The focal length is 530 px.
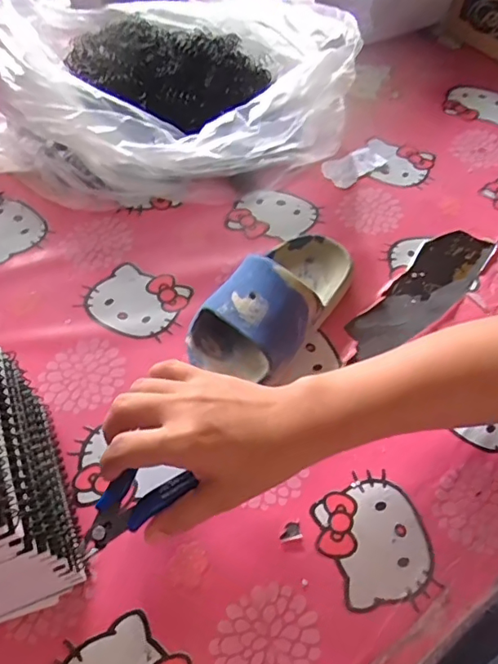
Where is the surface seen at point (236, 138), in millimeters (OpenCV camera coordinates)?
(-12, -176, 492)

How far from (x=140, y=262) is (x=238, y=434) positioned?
0.243m

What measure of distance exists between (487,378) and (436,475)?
91mm

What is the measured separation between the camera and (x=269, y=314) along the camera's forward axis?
0.397 metres

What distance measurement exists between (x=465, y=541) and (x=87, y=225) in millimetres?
419

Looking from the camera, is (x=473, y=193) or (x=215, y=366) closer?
(x=215, y=366)

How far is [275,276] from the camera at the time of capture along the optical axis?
0.406m

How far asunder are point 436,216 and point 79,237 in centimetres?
34.8

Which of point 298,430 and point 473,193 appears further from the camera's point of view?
point 473,193

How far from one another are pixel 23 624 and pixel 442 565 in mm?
269

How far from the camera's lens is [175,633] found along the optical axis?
12.44 inches

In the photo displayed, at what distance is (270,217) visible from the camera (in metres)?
0.527

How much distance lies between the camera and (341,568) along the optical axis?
1.114 ft

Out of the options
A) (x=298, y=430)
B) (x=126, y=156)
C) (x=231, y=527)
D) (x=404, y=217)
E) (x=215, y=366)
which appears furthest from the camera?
(x=404, y=217)

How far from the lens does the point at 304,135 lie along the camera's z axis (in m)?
0.529

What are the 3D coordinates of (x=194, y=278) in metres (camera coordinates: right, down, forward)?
(-0.049, -0.047, 0.480)

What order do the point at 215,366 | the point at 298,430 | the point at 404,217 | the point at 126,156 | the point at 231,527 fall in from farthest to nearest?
the point at 404,217 > the point at 126,156 > the point at 215,366 > the point at 231,527 > the point at 298,430

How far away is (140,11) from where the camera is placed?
24.42 inches

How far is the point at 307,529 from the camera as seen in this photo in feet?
1.159

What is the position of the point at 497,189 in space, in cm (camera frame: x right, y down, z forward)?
(26.1, -14.9, 56.4)

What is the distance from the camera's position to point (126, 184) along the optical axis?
510 millimetres

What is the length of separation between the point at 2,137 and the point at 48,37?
17.9cm

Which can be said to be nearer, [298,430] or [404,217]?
[298,430]
